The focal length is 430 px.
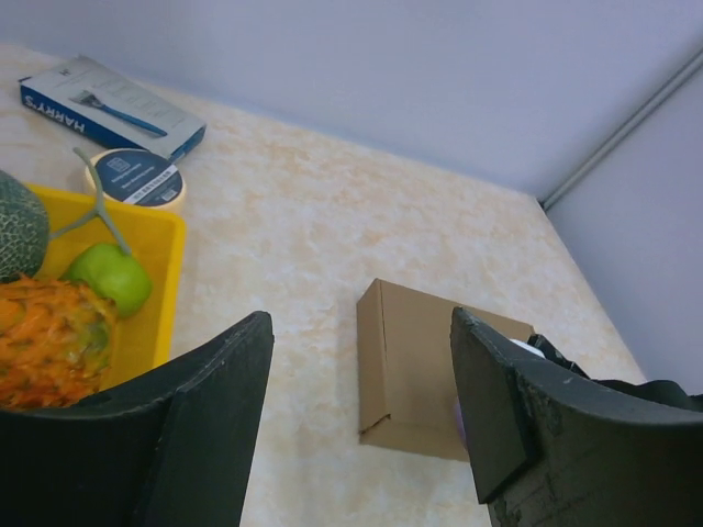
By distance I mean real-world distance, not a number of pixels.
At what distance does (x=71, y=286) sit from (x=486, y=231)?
72.4 centimetres

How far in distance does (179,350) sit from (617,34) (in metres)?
0.894

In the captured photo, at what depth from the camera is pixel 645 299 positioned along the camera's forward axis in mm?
878

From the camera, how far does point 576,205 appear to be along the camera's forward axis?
1046mm

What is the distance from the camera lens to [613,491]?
0.186 ft

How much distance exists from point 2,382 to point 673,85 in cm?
114.9

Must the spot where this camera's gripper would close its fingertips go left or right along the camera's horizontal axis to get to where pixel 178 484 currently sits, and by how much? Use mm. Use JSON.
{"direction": "left", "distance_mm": 32}

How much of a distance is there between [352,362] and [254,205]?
0.866 ft

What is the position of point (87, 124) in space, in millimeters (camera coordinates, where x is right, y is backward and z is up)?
(-339, -534, 176)

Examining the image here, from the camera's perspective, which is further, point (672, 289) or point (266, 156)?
point (672, 289)

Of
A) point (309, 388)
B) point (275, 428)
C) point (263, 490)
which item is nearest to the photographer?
point (263, 490)

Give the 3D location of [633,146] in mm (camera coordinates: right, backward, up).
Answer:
(610, -938, 260)

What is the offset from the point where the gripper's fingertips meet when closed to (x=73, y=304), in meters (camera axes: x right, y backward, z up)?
(-0.215, -0.170, -0.011)

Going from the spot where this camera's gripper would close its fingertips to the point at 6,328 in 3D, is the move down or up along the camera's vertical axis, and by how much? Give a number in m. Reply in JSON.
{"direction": "down", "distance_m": 0.025}

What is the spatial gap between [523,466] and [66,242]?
501 millimetres

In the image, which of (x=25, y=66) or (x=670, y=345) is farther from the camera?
(x=670, y=345)

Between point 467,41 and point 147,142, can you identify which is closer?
point 147,142

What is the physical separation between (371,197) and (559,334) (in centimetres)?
41.4

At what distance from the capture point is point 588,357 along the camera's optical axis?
755 mm

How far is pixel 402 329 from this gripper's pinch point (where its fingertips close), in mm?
361

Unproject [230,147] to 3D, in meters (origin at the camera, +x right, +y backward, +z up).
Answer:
(-0.198, -0.668, 0.182)

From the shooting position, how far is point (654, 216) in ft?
2.900

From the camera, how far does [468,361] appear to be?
122mm

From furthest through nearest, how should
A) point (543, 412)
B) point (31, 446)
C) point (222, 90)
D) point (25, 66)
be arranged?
point (222, 90)
point (25, 66)
point (543, 412)
point (31, 446)

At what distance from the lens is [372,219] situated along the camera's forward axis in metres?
0.719

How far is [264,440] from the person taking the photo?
420 mm

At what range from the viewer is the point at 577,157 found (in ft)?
3.333
